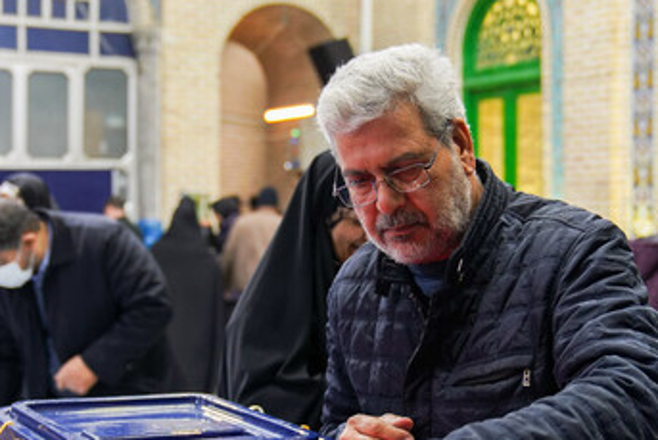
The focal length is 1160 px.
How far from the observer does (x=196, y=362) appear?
5.57m

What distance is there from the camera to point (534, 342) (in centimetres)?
158

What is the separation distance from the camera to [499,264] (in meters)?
1.65

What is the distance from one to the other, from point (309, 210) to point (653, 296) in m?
2.83

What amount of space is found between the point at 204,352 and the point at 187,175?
770 centimetres

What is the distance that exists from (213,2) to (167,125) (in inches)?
59.7

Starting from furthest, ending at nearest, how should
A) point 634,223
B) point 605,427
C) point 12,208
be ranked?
point 634,223 → point 12,208 → point 605,427

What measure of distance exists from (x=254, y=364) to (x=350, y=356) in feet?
3.26

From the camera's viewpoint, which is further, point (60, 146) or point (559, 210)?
point (60, 146)

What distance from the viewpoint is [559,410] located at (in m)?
1.29

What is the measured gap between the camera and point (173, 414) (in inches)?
78.3

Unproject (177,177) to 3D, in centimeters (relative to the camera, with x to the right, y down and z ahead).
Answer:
(-172, -48, 1311)

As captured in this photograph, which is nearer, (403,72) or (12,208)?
(403,72)

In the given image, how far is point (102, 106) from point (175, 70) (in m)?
0.92

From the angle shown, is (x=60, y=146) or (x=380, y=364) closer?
(x=380, y=364)

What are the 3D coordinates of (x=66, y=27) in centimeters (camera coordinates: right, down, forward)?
(-289, -210, 1280)

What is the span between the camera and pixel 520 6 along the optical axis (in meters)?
11.7

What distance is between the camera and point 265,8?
14182 millimetres

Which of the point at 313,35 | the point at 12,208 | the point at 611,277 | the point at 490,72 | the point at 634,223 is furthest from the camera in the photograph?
the point at 313,35

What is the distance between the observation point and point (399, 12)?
524 inches

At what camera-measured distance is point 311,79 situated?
14.8 meters

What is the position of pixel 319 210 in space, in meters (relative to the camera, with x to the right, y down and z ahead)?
(-0.02, -0.02, 2.82)

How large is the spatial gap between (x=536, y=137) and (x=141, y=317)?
8051 millimetres
